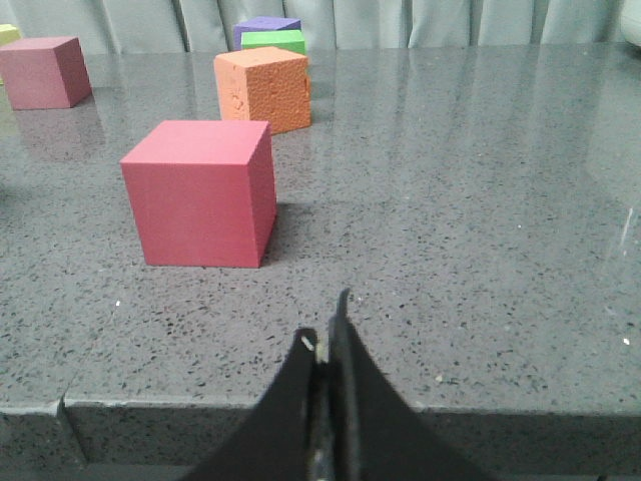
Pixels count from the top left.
Judge whether the spot at pixel (575,325) lies more than 30 centimeters away from the camera. (Y/N) N.
In this image, which is closer: the spot at pixel (428,251) or the spot at pixel (472,127)? spot at pixel (428,251)
Is it more than 20 centimeters from the camera to the spot at pixel (475,165)? (Y/N) Y.
Checking: how far is the spot at pixel (437,368) from my camera right now (centimetres)? Just the number. 19.7
How far does the camera sit from the spot at pixel (358,431) (centimetres)? Just the number. 7.3
